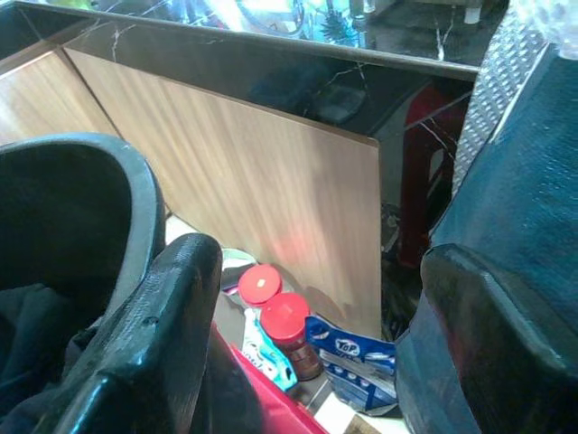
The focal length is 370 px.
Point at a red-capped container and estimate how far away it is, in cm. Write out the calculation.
Pixel: (259, 282)
Edge pixels: (241, 298), (277, 271)
Size in the image = sqrt((277 - 241)^2 + (298 - 271)^2) = 45 px
Physical size ≈ 10.7 cm
Distance from the camera = focal length * physical size / size in the image = 370 * 10.7 / 45 = 88.0 cm
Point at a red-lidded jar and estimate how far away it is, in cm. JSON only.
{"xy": [284, 314], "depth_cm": 81.7}
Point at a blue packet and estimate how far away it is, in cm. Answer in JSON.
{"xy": [358, 362], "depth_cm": 74.1}
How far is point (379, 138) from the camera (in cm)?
39.7
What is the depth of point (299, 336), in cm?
79.8
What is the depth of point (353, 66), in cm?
34.3
